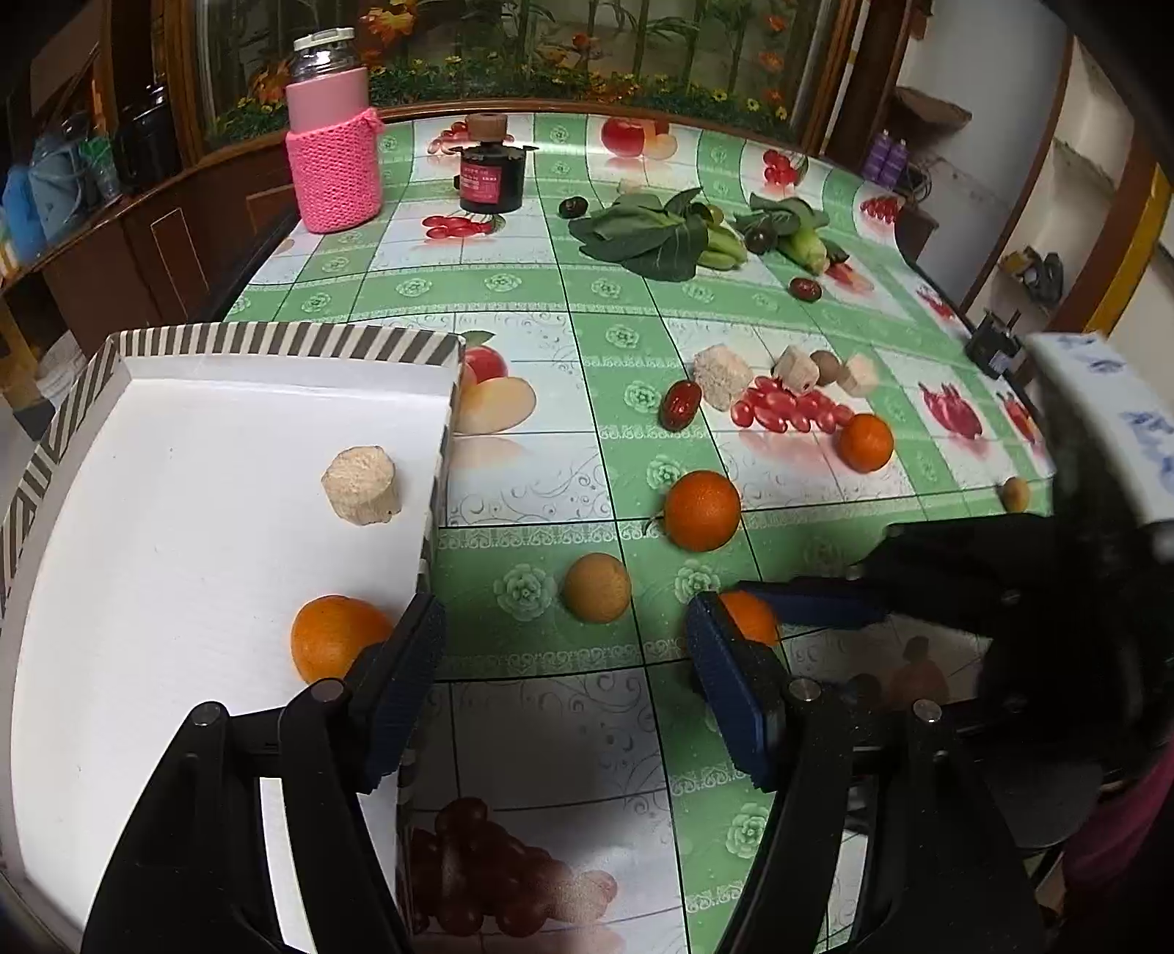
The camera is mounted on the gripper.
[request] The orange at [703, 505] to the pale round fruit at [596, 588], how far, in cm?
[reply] Roughly 5.0 centimeters.
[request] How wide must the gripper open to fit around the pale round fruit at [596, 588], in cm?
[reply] About 2.3 centimeters across.
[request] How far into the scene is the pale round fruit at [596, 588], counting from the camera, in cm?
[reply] The camera is 14.8 centimeters from the pale round fruit at [596, 588].
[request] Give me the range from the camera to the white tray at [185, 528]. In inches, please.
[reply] Maybe 5.7 inches.
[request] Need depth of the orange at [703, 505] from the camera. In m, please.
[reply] Looks like 0.161 meters.
